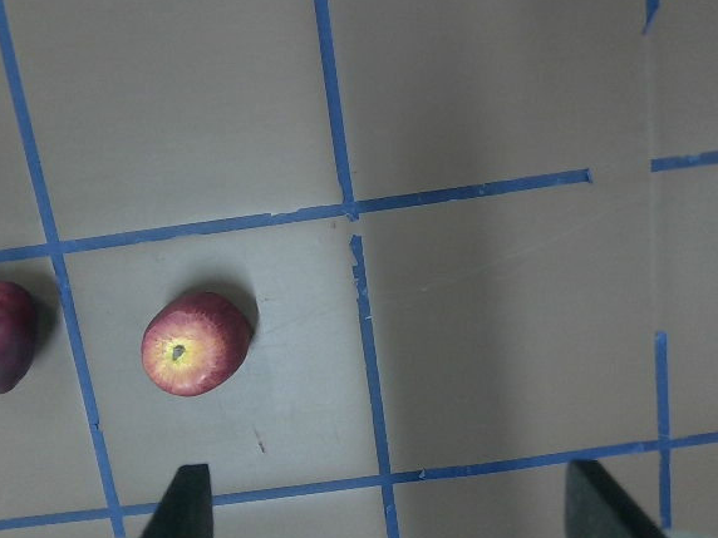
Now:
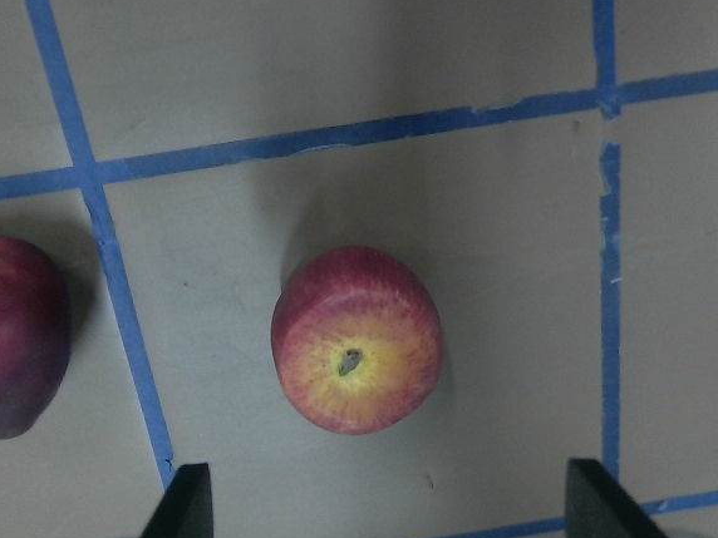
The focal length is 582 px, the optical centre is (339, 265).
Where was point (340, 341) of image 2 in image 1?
[171, 340]
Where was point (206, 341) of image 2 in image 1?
[119, 348]
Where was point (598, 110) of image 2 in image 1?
[345, 216]
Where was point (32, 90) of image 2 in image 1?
[27, 202]
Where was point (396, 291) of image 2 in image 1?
[203, 313]
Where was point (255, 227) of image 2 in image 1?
[148, 279]
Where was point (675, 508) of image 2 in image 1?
[431, 477]
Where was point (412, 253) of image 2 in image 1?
[241, 297]
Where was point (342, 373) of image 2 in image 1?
[173, 358]
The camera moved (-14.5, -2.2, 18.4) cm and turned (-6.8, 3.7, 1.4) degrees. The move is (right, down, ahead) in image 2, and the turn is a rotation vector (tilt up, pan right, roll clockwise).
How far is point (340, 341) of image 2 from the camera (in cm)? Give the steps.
Match in image 1: (171, 340)
Lens distortion: small
With the camera's turn undone = (171, 340) rotated by (6.8, -3.7, -1.4) degrees = (132, 276)
Disparity in x = 132 - 340 = -208 px
Pixels from centre = 132 - 339 = -207 px
Depth = (focal length * move right - pixels from centre * move ahead) / disparity = (582 * (-14.5) - (-207) * 18.4) / (-208) = (-8439 - (-3808.8)) / (-208) = -4630.2 / (-208) = 22.3 cm
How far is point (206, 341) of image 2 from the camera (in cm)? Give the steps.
Match in image 1: (119, 348)
Lens distortion: small
With the camera's turn undone = (119, 348) rotated by (6.8, -3.7, -1.4) degrees = (79, 286)
Disparity in x = 79 - 206 = -127 px
Pixels from centre = 79 - 339 = -260 px
Depth = (focal length * move right - pixels from centre * move ahead) / disparity = (582 * (-14.5) - (-260) * 18.4) / (-127) = (-8439 - (-4784)) / (-127) = -3655 / (-127) = 28.8 cm
